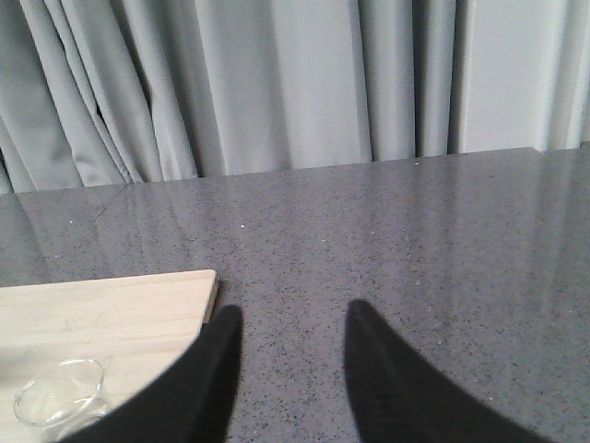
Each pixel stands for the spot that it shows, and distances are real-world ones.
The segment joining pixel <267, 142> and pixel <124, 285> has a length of 36.4 centimeters.
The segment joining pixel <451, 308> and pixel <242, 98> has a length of 45.9 centimeters.
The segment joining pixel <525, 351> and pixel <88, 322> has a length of 37.5 centimeters.
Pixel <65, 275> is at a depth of 52.8 centimeters.
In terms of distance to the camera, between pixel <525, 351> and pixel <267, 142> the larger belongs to pixel <267, 142>.
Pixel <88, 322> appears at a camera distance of 41.8 centimeters.
